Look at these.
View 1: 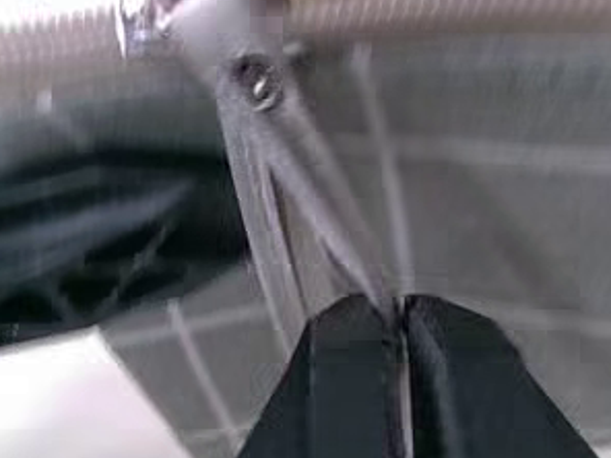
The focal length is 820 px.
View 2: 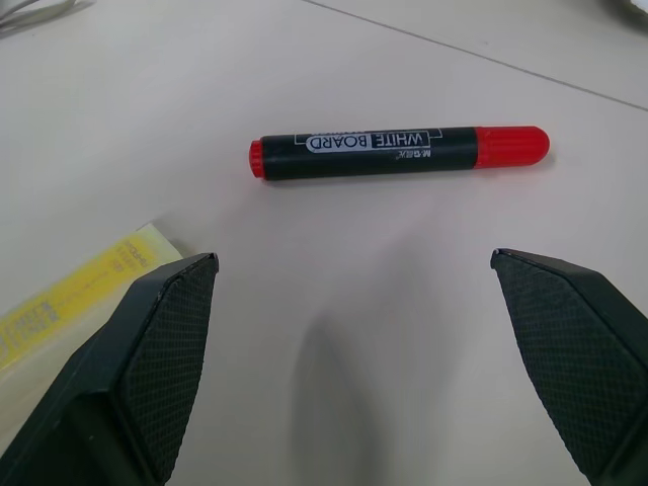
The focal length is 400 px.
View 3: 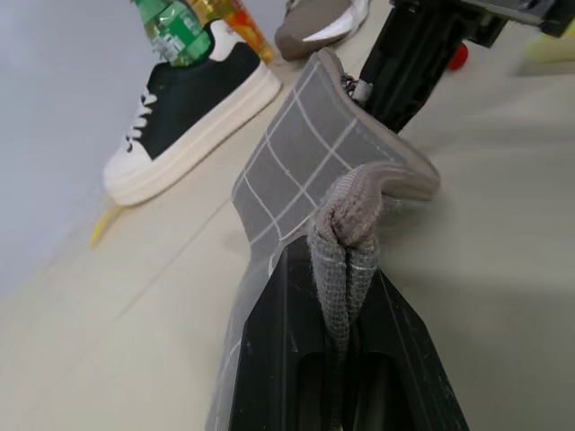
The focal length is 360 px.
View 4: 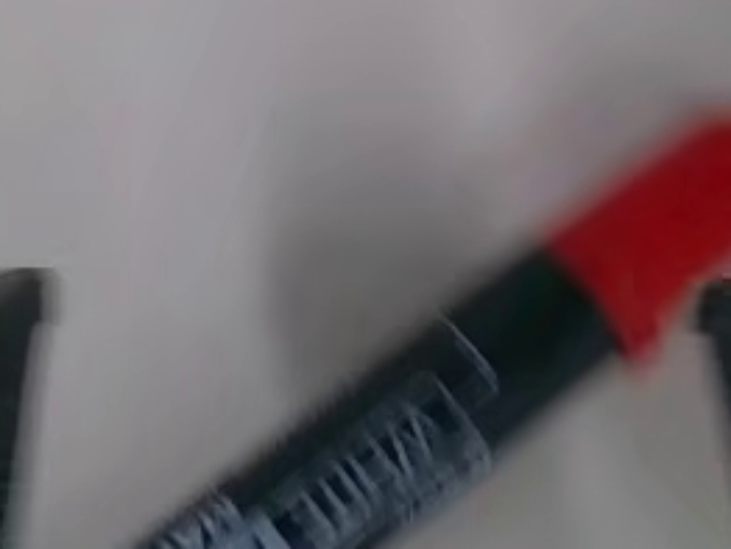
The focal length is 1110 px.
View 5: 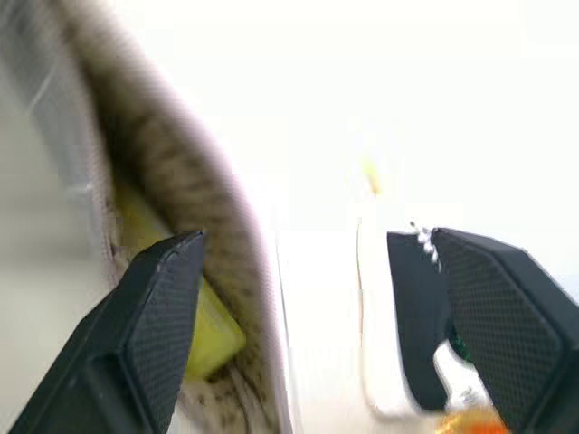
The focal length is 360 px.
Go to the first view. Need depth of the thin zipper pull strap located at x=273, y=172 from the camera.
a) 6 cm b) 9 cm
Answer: b) 9 cm
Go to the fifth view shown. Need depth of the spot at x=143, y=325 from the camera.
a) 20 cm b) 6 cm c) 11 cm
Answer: b) 6 cm
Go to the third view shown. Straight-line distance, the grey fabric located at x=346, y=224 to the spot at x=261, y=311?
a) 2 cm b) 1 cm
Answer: a) 2 cm
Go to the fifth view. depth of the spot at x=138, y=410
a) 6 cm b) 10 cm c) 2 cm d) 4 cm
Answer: a) 6 cm
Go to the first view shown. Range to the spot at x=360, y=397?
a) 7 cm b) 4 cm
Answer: a) 7 cm
